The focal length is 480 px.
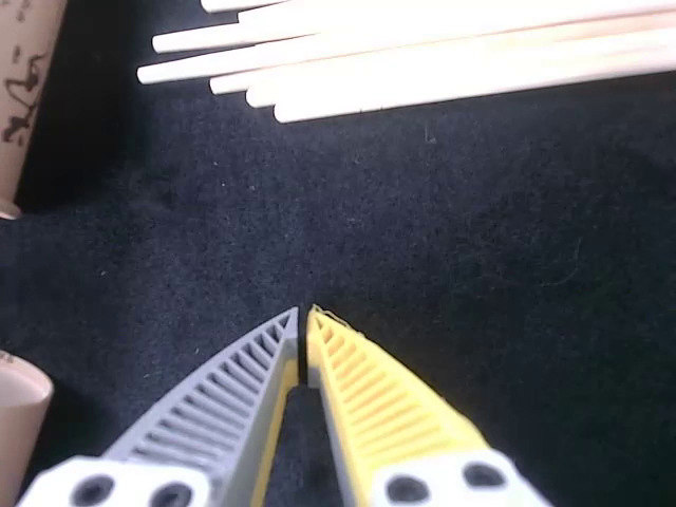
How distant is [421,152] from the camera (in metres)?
0.135

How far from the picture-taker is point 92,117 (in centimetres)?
14.7

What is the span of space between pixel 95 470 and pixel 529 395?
0.342ft

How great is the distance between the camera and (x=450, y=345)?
131 millimetres

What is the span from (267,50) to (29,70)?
0.065 meters

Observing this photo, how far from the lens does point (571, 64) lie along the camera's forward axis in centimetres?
13.0

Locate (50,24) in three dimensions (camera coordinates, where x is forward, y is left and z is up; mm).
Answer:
(132, 76, 61)

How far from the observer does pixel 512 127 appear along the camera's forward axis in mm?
133

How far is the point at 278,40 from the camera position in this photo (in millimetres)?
141

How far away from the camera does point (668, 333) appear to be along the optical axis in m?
0.125

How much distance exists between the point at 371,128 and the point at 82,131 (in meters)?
0.088

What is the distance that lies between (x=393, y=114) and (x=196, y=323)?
0.271ft

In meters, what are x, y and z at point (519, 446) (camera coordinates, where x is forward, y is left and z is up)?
(0.127, -0.051, -0.052)

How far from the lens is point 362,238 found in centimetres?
13.5

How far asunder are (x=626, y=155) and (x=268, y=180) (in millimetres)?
98

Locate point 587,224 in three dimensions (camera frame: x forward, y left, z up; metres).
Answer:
(0.129, -0.070, 0.006)

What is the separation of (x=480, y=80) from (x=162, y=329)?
0.115 meters

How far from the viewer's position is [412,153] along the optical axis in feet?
0.445
